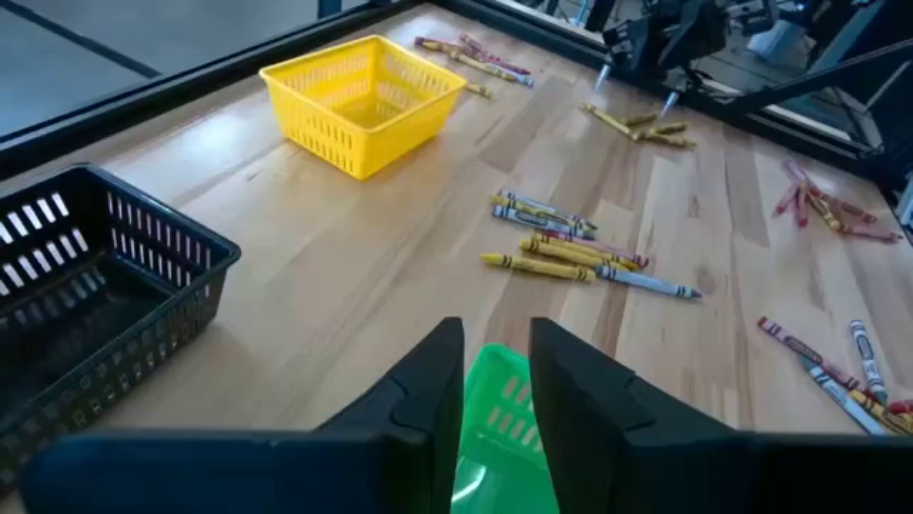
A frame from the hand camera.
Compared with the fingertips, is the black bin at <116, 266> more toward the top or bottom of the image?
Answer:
Top.
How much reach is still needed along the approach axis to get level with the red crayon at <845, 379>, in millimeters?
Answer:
199 millimeters.
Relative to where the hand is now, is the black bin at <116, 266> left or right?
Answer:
Left.
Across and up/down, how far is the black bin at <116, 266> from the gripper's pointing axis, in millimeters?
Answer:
Left by 213 millimeters, down by 40 millimeters.
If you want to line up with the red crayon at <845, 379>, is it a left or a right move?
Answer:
Right.
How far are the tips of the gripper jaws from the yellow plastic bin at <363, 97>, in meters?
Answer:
0.418 meters.
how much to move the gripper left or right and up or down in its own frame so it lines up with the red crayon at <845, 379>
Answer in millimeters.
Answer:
Right by 281 millimeters, down by 147 millimeters.
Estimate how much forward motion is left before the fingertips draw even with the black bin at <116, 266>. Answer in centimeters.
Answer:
15.5 centimeters.
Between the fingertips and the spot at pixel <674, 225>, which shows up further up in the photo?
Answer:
The spot at pixel <674, 225>.
